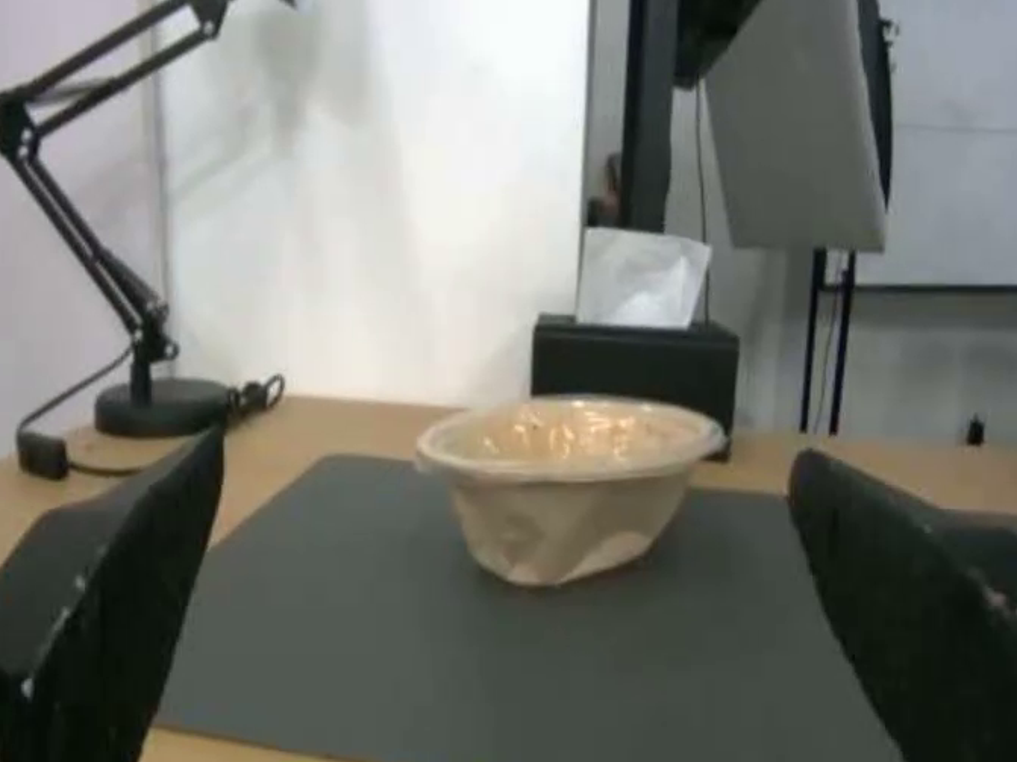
- For a two-finger grasp, how wide is the bowl (cm)?
- approx. 15.0 centimetres
